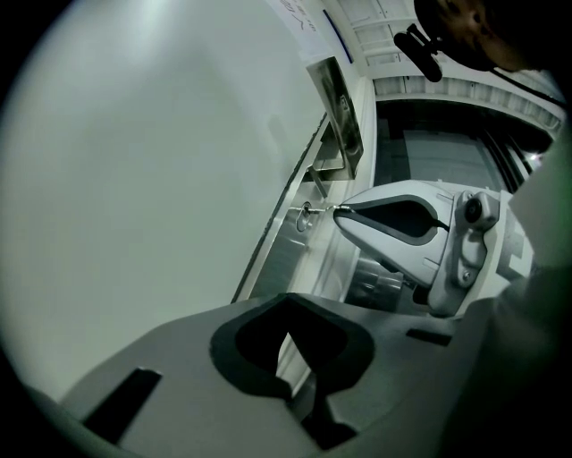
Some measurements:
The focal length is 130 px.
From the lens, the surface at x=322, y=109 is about 18 cm away.
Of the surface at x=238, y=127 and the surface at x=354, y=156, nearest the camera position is the surface at x=238, y=127.
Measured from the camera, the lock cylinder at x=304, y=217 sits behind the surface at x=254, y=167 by 5 cm.
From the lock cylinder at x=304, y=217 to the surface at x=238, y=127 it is 12 cm.
